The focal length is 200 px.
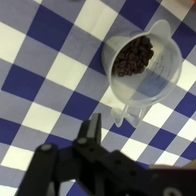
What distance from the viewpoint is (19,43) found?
0.873ft

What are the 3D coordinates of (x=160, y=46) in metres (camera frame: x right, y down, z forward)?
(0.095, -0.079, 0.296)

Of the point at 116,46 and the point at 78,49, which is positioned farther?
the point at 78,49

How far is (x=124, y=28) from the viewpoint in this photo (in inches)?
10.89

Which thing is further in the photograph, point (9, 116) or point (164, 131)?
point (164, 131)

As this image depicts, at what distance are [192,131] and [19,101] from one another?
0.313 metres

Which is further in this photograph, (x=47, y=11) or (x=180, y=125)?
(x=180, y=125)

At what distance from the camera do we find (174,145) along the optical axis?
384mm

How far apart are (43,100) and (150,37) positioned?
0.594ft

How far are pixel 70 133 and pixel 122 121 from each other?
0.292 ft

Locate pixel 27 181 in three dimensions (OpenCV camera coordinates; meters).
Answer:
(-0.030, 0.036, 0.090)

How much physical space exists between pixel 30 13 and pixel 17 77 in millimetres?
84

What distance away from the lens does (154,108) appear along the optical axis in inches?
13.39

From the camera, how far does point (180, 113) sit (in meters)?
0.354

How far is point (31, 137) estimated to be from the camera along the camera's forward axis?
1.066 ft

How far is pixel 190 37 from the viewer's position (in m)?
0.297

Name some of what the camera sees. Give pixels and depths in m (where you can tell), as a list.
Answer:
- counter [0, 40]: 0.261 m
- transparent jar [146, 84]

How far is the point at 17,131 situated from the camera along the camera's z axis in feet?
1.041
